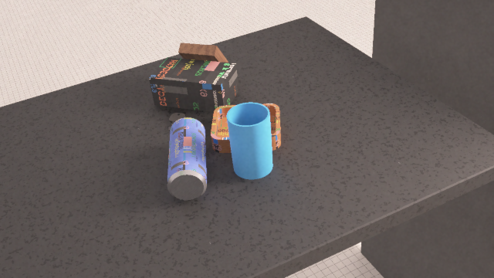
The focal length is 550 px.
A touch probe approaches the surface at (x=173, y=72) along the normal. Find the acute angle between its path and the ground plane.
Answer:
about 90°
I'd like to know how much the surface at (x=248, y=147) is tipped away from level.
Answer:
about 90°
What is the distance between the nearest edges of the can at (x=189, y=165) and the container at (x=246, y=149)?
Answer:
about 3.7 centimeters
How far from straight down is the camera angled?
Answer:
about 54°
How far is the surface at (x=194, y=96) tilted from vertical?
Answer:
about 0°
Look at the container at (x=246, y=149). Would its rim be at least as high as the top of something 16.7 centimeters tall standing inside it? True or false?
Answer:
false
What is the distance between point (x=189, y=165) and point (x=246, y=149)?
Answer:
about 8.0 centimeters
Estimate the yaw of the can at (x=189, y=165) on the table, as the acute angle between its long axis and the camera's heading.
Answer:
about 1°
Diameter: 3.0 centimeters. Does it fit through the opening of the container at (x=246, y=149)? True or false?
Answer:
true
